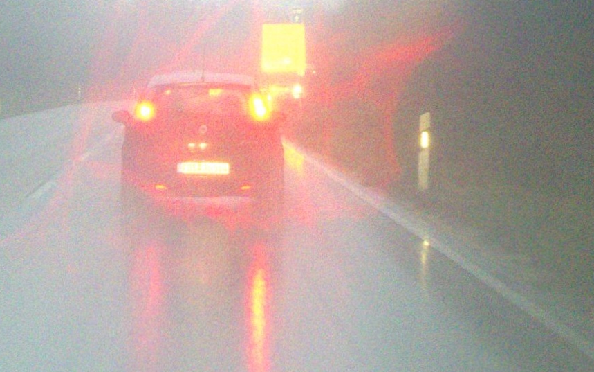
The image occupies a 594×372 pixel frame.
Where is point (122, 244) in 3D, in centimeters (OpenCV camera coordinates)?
(-169, 56, 2300)

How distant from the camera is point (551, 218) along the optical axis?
74.2 feet

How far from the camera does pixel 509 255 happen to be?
19.8m

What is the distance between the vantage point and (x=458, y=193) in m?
29.2

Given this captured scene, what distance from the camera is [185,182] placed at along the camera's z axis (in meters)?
23.1

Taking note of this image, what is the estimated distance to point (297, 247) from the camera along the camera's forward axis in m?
23.1

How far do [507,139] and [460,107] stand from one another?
0.69 m

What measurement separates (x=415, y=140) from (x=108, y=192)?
24.0ft

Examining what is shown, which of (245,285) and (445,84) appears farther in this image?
(445,84)

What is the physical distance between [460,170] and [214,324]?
6879 mm

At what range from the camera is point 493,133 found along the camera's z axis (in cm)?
2919

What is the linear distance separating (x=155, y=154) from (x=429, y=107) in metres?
6.93

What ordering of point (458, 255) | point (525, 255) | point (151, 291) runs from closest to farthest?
point (525, 255) < point (151, 291) < point (458, 255)

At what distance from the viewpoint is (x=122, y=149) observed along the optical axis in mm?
22885

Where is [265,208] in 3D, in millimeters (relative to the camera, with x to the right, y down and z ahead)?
(-312, 223, 23074)

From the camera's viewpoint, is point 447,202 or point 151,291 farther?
point 447,202

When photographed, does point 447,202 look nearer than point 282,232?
No

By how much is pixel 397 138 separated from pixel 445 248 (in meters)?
1.46

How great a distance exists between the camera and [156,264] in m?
23.1

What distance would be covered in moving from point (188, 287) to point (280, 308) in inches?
36.1

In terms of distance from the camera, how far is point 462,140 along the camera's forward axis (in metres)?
29.1

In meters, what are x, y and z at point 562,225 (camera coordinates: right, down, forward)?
(2.44, 0.36, 21.97)

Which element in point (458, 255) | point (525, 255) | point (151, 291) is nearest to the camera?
point (525, 255)
